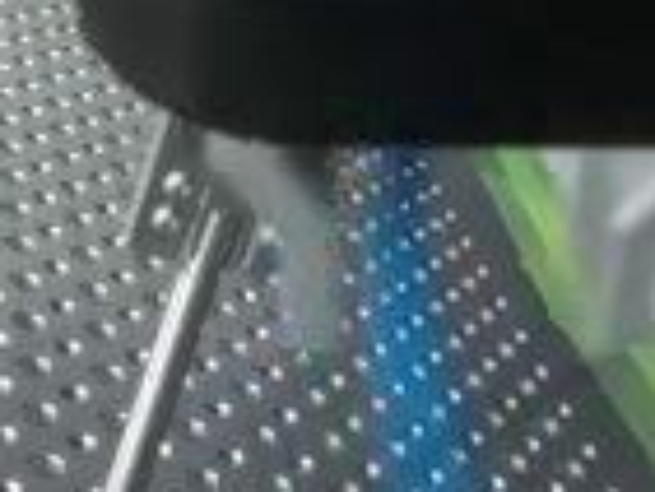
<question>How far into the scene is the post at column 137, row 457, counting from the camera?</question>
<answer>About 26.9 cm</answer>
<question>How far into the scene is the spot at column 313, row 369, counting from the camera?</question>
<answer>About 42.3 cm</answer>
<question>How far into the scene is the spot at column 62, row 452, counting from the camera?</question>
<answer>About 35.1 cm</answer>
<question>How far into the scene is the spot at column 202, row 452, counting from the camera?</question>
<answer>About 36.9 cm</answer>
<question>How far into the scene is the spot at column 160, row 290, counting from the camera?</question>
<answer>About 43.0 cm</answer>
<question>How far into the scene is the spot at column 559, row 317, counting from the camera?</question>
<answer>About 50.2 cm</answer>
